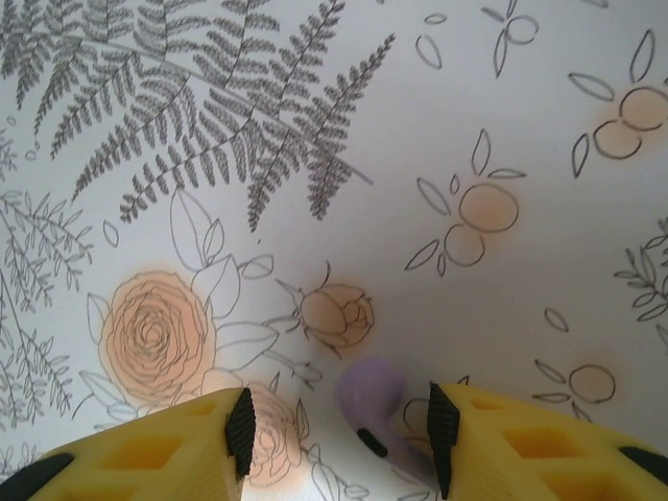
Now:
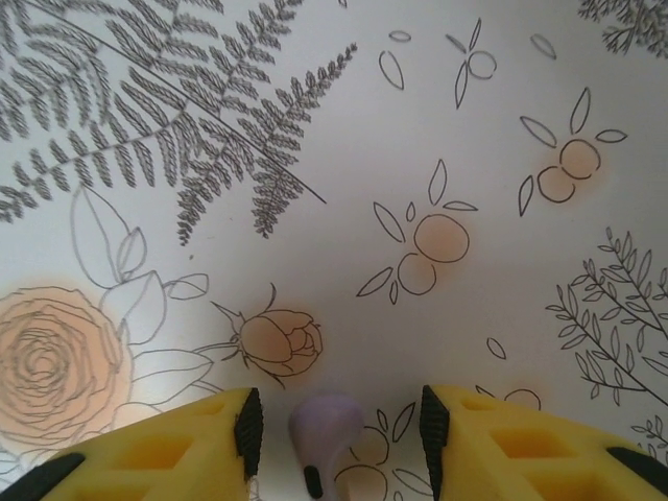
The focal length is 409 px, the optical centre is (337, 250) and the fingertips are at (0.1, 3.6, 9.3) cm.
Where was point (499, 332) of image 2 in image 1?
[558, 302]
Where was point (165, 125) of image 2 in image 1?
[237, 132]
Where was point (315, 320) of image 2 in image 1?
[367, 294]
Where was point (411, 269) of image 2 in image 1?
[458, 241]
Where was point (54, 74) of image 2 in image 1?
[159, 104]
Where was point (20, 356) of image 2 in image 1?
[137, 328]
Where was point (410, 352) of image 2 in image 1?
[461, 324]
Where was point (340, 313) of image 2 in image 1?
[390, 287]
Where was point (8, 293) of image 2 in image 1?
[130, 278]
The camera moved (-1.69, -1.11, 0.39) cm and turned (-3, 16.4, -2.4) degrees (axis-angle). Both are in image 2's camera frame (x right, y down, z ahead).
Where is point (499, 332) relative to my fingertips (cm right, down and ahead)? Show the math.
Same point in image 1: (558, 302)
Lens distortion: small
With the camera's turn undone = (558, 302) rotated by (3, -16.4, 2.4) degrees = (421, 282)
Parallax in x = 421 - 499 = -78 px
Pixels from centre = 421 - 337 = 84 px
Depth = (focal length · move right - pixels from centre · move ahead) / parallax = (409 · (-1.69) - 84 · 0.39) / (-78) = (-691.21 - 32.76) / (-78) = -723.97 / (-78) = 9.3 cm
Right of the camera = (x - centre x) · depth / focal length = (499 - 337) · 9.3 / 409 = 3.7 cm
Down from the camera = (y - centre y) · depth / focal length = (332 - 250) · 9.3 / 409 = 1.9 cm
Offset = (right, down, depth) - fingertips = (3.7, 1.9, 9.3) - (0.1, 3.6, 9.3) = (3.6, -1.7, 0.0) cm
If I closed now, would that point be between the fingertips? maybe
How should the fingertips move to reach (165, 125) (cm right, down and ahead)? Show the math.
Same point in image 1: (237, 132)
Lens distortion: small
With the camera's turn undone = (237, 132) rotated by (3, -16.4, 2.4) degrees = (103, 85)
Parallax in x = 103 - 165 = -62 px
Pixels from centre = 103 - 337 = -234 px
Depth = (focal length · move right - pixels from centre · move ahead) / parallax = (409 · (-1.69) - (-234) · 0.39) / (-62) = (-691.21 - (-91.26)) / (-62) = -599.95 / (-62) = 9.7 cm
Right of the camera = (x - centre x) · depth / focal length = (165 - 337) · 9.7 / 409 = -4.1 cm
Down from the camera = (y - centre y) · depth / focal length = (125 - 250) · 9.7 / 409 = -3.0 cm
Offset = (right, down, depth) - fingertips = (-4.1, -3.0, 9.7) - (0.1, 3.6, 9.3) = (-4.2, -6.6, 0.4) cm
If I closed now, would that point be between the fingertips? no
